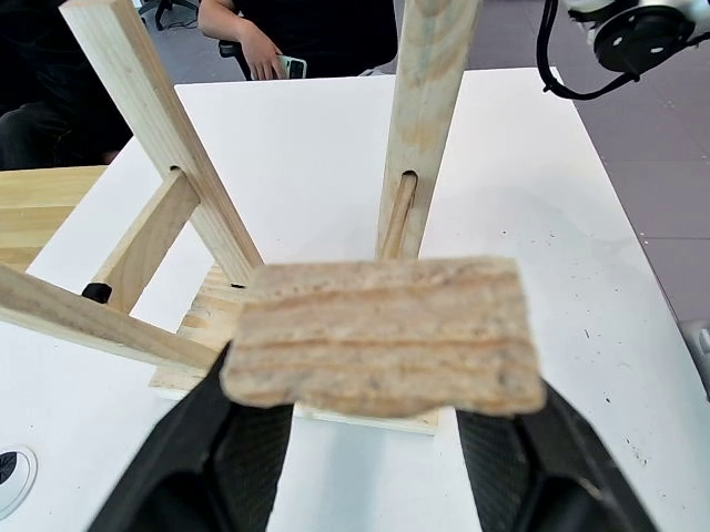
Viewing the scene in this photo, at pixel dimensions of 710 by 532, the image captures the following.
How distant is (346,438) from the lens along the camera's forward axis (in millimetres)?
259

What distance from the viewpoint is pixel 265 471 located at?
0.072 meters

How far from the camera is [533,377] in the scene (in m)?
0.058

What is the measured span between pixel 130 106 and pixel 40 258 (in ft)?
1.046

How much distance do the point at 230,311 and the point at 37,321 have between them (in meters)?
0.169

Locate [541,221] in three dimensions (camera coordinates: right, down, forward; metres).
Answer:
(0.197, -0.078, 0.376)

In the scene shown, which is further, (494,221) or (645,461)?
(494,221)

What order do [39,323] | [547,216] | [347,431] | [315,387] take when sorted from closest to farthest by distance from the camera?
[315,387] < [39,323] < [347,431] < [547,216]

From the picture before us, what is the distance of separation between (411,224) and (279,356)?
5.68 inches

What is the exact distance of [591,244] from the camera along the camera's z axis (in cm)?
35.4

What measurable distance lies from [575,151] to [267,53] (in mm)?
763

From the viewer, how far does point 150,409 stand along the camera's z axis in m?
0.279

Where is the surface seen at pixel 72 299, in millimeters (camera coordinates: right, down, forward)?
(-124, 4, 142)

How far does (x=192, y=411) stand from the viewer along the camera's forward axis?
6.1 cm

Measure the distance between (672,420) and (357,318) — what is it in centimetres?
32.1

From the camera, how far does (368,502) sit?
0.774 ft

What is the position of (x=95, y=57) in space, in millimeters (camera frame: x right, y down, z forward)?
(-132, -115, 163)

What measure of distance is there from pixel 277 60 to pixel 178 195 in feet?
2.724

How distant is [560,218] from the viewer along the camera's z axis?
37.7 cm

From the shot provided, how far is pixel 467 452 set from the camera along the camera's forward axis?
8.3cm

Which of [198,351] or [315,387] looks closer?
[315,387]

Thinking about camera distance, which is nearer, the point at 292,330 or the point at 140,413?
the point at 292,330

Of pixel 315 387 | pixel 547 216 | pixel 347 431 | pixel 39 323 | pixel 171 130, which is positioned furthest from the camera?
pixel 547 216
